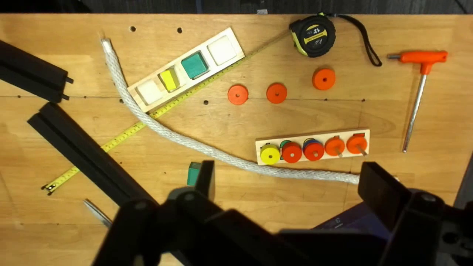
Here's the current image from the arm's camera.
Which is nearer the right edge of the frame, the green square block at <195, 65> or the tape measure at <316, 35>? the tape measure
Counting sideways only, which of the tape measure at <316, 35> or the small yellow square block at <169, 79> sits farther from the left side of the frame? the tape measure
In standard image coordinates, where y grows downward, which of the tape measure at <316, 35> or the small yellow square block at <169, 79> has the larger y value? the small yellow square block
